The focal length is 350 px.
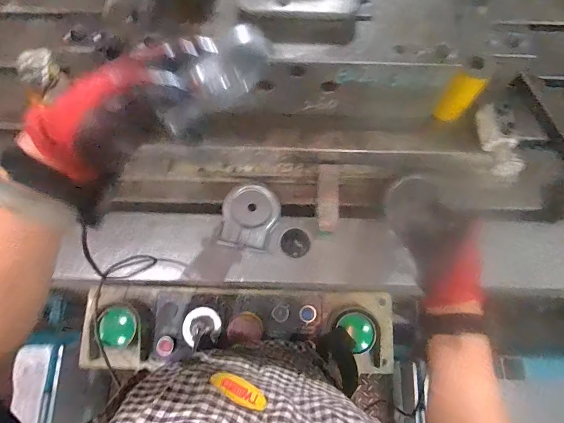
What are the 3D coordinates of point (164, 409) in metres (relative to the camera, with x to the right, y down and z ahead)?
(-0.083, 0.140, 0.249)

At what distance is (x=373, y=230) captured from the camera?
61.9 centimetres

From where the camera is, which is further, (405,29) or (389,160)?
(389,160)

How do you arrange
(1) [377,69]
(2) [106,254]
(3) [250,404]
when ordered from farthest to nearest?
(2) [106,254] > (1) [377,69] > (3) [250,404]

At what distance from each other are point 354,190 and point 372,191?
3.2 cm

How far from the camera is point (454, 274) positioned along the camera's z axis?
59.1 cm

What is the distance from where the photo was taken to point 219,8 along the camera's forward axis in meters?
0.43

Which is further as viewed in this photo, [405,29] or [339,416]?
[405,29]

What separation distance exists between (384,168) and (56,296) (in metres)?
0.93

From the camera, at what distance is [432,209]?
0.58 m

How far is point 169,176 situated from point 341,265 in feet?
1.15

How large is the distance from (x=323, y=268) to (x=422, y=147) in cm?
26.7

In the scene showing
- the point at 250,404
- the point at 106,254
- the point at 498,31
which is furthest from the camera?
the point at 106,254

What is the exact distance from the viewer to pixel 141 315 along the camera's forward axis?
63.7 centimetres

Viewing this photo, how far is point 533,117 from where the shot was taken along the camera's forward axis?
662 mm

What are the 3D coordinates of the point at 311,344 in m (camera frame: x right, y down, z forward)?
(0.054, 0.240, 0.626)

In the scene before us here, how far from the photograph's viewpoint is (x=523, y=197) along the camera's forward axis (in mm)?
652

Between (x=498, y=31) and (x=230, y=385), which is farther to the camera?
(x=498, y=31)

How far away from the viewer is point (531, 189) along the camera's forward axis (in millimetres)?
645

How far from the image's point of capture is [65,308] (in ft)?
3.26

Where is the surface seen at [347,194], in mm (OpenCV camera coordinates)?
(116, -31, 613)

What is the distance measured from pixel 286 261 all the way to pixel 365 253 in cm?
14.5

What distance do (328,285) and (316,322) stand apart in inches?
2.84
